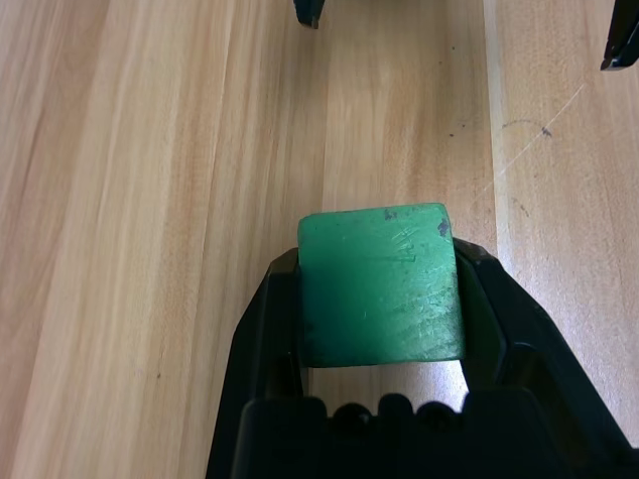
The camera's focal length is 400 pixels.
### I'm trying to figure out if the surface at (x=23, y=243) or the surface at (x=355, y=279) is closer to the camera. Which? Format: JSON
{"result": "surface at (x=355, y=279)"}

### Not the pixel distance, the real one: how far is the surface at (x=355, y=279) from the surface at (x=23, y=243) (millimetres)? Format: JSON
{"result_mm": 199}

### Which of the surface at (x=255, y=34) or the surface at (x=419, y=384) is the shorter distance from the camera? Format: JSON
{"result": "surface at (x=419, y=384)"}

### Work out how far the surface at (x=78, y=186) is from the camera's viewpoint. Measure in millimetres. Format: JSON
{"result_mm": 217}

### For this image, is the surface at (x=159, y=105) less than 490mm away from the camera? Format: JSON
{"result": true}

